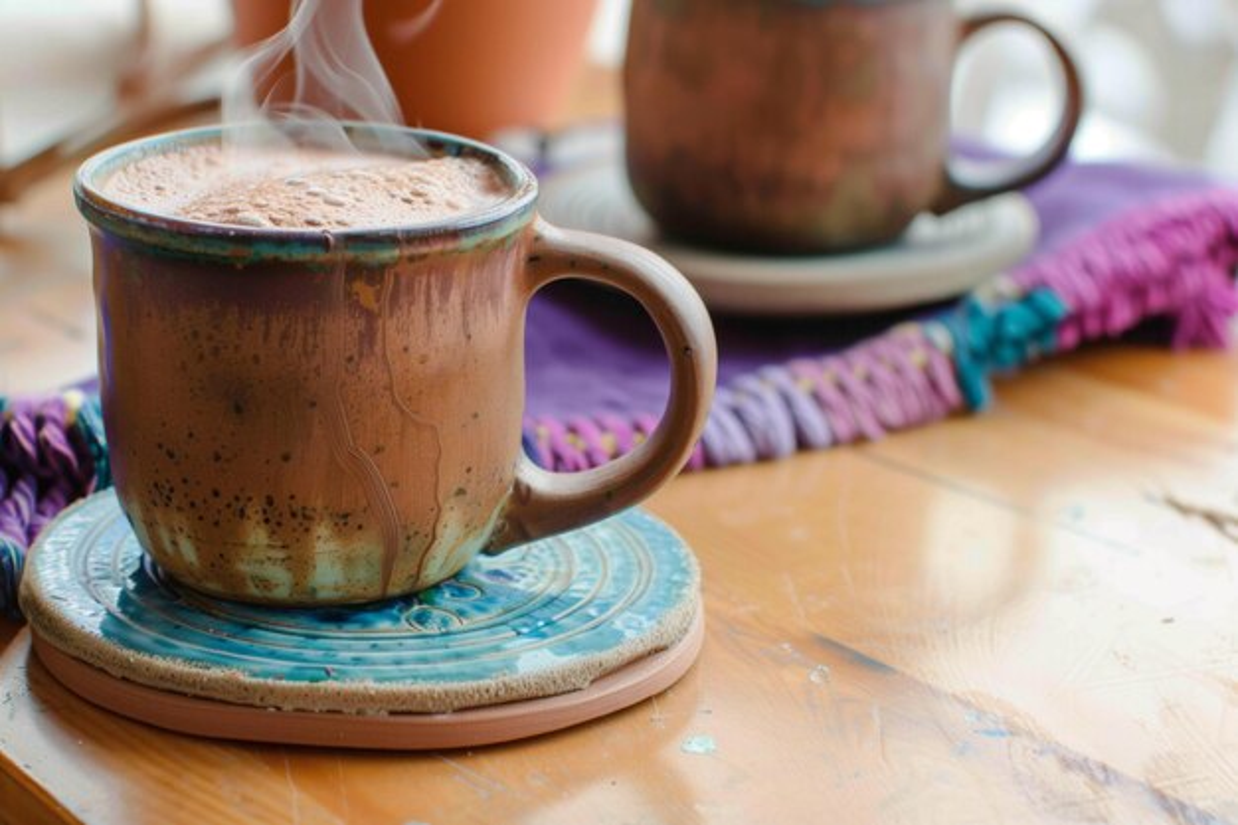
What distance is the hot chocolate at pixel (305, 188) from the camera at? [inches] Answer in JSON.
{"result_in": 19.6}
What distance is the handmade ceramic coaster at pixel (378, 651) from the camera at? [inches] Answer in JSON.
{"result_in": 19.5}
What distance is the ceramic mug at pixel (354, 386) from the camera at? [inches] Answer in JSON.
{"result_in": 19.1}
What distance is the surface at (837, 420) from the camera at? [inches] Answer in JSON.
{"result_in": 25.9}
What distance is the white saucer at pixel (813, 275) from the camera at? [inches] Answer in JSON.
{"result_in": 27.3}
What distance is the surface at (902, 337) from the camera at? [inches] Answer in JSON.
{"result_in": 27.1}
